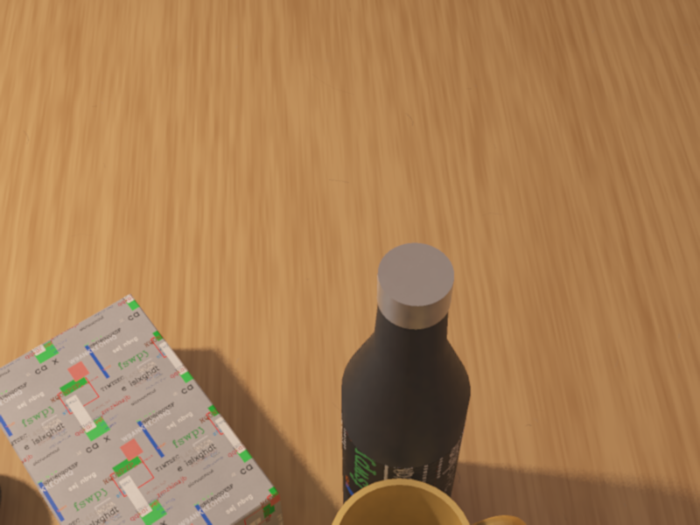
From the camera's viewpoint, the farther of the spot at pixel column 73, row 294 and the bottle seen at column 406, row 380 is the spot at pixel column 73, row 294.
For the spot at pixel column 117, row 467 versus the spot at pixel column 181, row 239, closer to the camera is the spot at pixel column 117, row 467.
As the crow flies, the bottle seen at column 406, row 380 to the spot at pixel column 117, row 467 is 182 mm.
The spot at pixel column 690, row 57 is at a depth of 809 mm.
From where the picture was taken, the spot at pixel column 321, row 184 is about 737 mm away.
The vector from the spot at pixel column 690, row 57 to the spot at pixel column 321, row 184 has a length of 307 mm.
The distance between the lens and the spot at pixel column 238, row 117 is 773 mm.
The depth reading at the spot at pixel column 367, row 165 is 747 mm.
